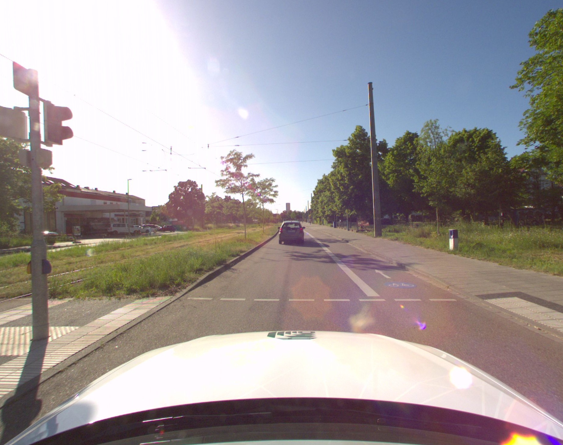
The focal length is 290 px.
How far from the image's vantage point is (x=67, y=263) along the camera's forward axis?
478 inches

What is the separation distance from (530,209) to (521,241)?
2157 centimetres

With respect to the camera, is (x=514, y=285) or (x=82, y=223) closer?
(x=514, y=285)

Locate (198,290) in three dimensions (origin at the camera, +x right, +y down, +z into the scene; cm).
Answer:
(-188, 151, 670)

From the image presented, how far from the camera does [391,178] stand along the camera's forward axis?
118 ft

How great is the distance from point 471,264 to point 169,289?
864 centimetres

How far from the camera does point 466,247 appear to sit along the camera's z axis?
11228mm

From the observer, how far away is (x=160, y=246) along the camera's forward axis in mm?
20073

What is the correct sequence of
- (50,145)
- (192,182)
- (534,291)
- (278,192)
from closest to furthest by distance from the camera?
(50,145) → (534,291) → (278,192) → (192,182)

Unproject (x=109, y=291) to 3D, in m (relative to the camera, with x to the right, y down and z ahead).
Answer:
(-3.78, 1.50, 6.53)

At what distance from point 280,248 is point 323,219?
51544 mm

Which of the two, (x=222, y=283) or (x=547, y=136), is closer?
(x=222, y=283)

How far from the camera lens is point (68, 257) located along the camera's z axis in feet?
49.1

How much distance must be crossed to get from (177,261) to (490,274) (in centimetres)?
904

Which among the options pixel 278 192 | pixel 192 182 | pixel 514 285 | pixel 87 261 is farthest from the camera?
pixel 192 182

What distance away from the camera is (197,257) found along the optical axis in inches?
388

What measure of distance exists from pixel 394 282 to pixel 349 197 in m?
24.1

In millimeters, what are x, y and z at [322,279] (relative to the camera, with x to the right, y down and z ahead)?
(1069, 1486, 7679)

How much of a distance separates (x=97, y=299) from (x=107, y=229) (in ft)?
161

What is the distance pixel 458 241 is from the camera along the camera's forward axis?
13.9 metres

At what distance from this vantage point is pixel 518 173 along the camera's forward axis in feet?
64.5

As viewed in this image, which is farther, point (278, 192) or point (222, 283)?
point (278, 192)

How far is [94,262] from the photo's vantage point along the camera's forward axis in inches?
455
